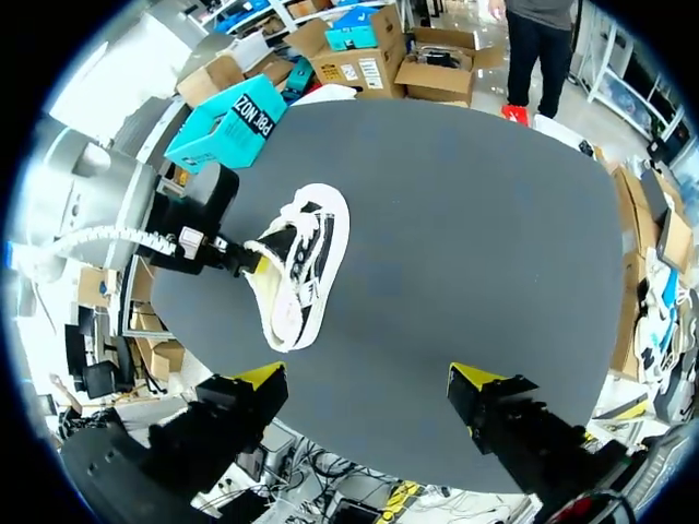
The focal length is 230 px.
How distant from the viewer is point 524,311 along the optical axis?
0.883 feet

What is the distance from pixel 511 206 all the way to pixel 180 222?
0.437 metres

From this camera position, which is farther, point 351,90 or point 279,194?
point 351,90

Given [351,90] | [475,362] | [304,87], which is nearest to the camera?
[475,362]

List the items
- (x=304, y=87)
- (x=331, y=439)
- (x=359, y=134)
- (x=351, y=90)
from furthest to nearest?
1. (x=304, y=87)
2. (x=351, y=90)
3. (x=359, y=134)
4. (x=331, y=439)

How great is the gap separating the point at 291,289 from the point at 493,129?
0.465 m

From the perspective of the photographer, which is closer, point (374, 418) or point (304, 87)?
point (374, 418)

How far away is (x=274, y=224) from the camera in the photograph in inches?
11.86

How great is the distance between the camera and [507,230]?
295mm

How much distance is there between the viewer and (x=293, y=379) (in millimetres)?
339

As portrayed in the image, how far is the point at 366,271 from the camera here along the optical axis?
34.1cm

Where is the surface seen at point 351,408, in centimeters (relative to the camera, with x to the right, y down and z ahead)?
(-2.0, 19.6, 30.6)

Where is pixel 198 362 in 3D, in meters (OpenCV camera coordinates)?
(-1.315, 0.668, 1.375)

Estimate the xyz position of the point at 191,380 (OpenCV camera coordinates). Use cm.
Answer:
(-142.9, 84.2, 135.8)

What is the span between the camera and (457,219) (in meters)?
0.319

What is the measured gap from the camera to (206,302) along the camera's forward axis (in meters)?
0.423

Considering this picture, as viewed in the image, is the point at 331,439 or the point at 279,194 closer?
the point at 331,439

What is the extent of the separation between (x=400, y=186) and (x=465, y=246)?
0.472ft

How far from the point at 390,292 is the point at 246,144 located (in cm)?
47.1

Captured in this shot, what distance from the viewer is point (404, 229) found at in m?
0.337

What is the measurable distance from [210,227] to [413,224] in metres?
0.273

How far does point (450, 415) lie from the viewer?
10.57 inches

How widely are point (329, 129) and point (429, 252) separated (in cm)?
35.3
